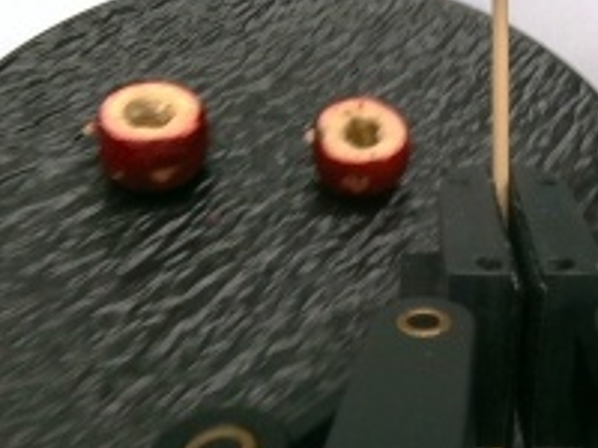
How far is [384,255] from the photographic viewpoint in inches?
7.29

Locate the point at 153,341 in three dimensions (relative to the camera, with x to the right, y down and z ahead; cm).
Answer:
(-3.3, 2.8, 16.8)

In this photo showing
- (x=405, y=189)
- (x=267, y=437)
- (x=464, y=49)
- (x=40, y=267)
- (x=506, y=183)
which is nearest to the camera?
(x=267, y=437)

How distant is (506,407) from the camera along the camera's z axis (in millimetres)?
79

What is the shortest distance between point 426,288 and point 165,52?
0.164 meters

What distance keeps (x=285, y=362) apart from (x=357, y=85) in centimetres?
10.2

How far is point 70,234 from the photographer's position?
0.184m

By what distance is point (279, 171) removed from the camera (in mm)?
202

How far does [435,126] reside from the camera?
21.2cm

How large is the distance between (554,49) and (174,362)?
0.194 meters

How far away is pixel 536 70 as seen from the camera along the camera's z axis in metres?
0.215

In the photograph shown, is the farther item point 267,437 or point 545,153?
point 545,153

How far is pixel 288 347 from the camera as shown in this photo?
0.168m

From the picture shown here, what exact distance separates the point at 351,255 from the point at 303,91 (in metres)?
0.066

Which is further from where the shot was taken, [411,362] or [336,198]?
[336,198]

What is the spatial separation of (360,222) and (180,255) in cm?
5.0

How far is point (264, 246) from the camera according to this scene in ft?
0.612

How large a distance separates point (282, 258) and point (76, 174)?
62 mm

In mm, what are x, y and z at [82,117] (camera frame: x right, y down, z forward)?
(-62, -32, 206)

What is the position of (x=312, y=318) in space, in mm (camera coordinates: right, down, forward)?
(4, 24, 174)

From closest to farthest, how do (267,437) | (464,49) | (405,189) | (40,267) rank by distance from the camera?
(267,437)
(40,267)
(405,189)
(464,49)

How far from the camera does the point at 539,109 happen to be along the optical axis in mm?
208

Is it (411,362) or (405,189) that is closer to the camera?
(411,362)
